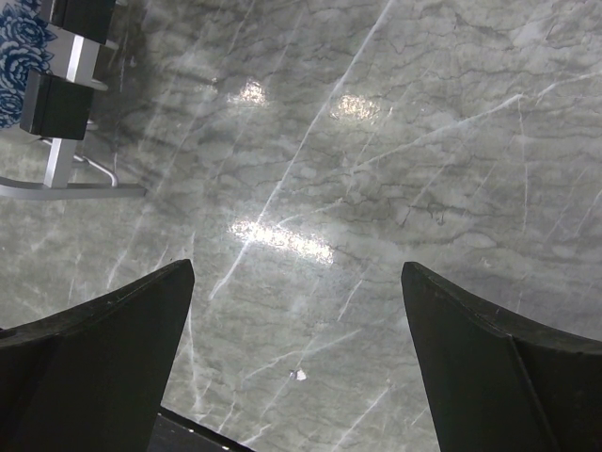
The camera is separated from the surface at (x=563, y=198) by 182 mm.
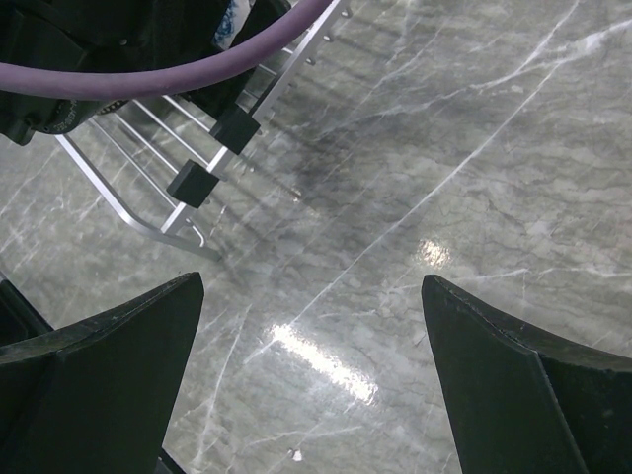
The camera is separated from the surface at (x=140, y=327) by 102 mm.
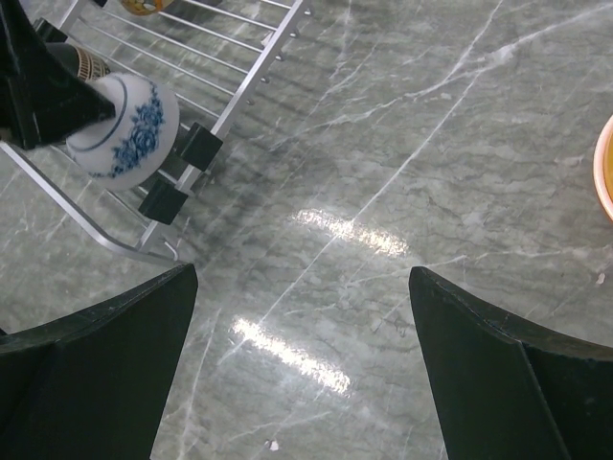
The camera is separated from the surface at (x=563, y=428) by 60 mm.
